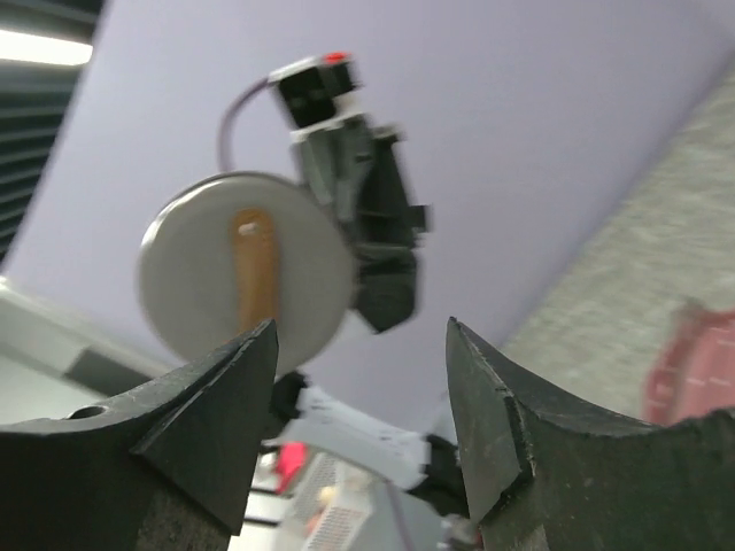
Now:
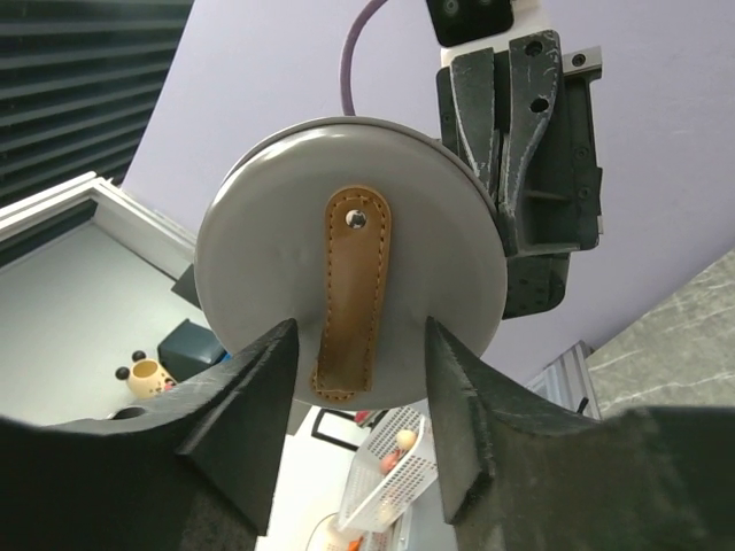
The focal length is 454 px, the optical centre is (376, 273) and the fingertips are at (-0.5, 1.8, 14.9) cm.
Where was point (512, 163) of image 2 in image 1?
[350, 194]
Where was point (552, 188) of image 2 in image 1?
[380, 210]
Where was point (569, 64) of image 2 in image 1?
[375, 133]
